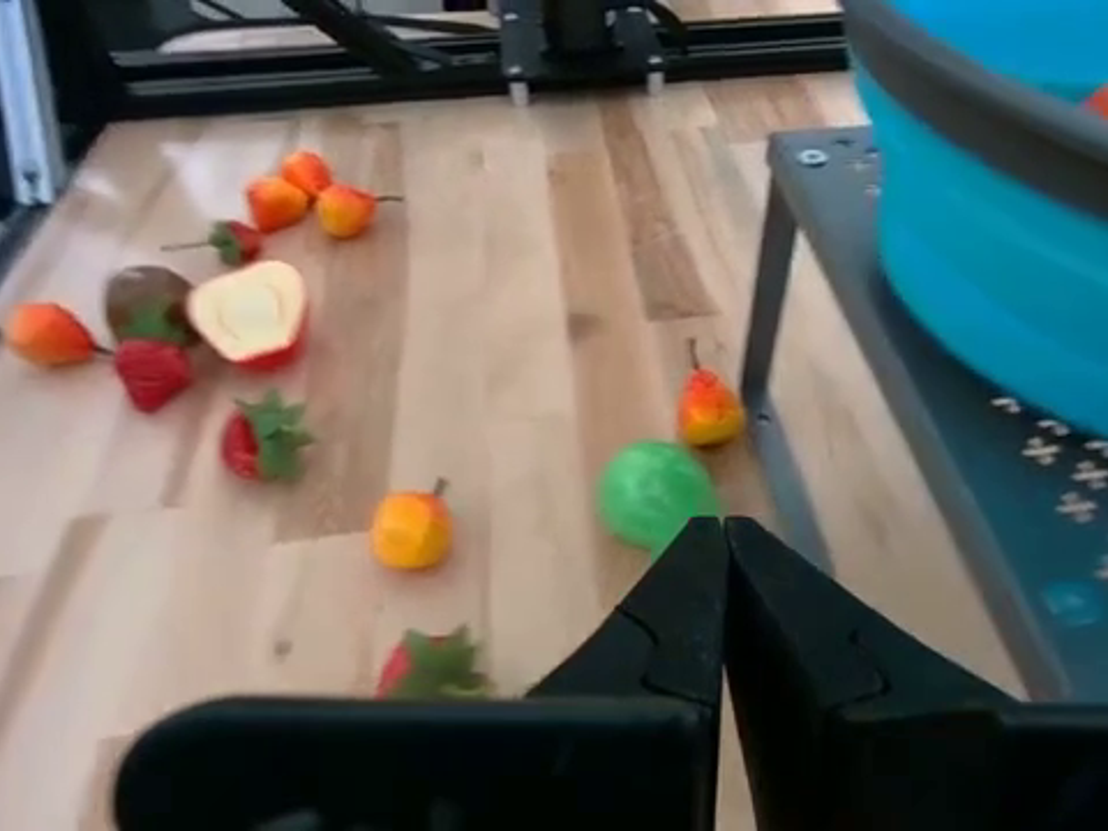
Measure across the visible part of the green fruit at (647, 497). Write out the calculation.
Actual size ≈ 4.6 cm
Endpoints: (608, 524), (698, 463)
Size in the image = √((698 - 608)² + (524 - 463)²) = 109 px
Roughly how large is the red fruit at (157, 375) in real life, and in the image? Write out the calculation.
Actual size ≈ 3.1 cm
Endpoints: (139, 339), (169, 399)
Size in the image = √((169 - 139)² + (399 - 339)²) = 67 px
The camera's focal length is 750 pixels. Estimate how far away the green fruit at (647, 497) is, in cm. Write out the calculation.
Distance = focal length × actual size / size in the image = 750 × 4.6 / 109 = 31.7 cm
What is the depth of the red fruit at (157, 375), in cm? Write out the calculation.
Distance = focal length × actual size / size in the image = 750 × 3.1 / 67 = 34.7 cm
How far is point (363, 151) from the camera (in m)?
0.537
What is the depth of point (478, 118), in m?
0.570
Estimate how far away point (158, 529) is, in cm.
31.9
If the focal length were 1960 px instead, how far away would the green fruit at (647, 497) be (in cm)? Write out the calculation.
Distance = focal length × actual size / size in the image = 1960 × 4.6 / 109 = 82.7 cm
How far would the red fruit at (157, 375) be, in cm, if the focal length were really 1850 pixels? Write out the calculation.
Distance = focal length × actual size / size in the image = 1850 × 3.1 / 67 = 85.6 cm
